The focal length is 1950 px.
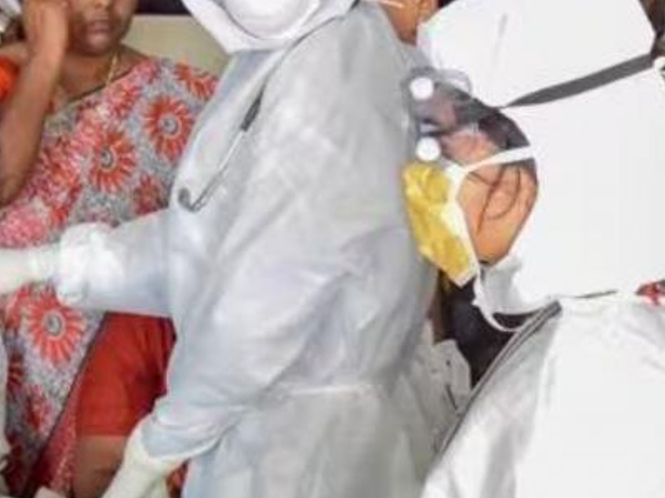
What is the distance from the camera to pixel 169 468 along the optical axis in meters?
2.62

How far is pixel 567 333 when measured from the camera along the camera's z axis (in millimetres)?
1887

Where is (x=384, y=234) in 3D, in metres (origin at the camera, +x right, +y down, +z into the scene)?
(0.07, -0.02, 2.58)

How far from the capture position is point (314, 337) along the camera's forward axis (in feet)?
8.45

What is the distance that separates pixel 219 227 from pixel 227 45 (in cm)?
30

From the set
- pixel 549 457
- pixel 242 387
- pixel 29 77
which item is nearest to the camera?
pixel 549 457

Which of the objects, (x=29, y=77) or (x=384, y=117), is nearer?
(x=384, y=117)

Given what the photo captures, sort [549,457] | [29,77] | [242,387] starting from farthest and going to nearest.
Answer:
[29,77] → [242,387] → [549,457]

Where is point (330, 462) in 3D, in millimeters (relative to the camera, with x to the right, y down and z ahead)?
(-2, 284, 2608)

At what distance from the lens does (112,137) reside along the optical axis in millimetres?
3173

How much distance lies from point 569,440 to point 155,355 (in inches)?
54.1

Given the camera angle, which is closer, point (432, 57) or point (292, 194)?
point (432, 57)

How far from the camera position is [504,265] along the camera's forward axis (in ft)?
6.46

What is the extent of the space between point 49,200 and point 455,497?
55.4 inches

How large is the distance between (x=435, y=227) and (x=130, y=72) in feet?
4.30

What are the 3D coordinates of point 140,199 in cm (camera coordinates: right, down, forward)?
(-31, -8, 317)

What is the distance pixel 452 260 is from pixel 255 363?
0.54 meters

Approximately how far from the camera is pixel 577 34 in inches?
76.8

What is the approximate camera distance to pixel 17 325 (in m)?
3.10

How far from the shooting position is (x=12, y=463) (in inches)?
122

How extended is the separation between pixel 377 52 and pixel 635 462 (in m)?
1.00

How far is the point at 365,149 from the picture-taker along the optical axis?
8.48 feet

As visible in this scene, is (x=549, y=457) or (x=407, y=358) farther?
(x=407, y=358)
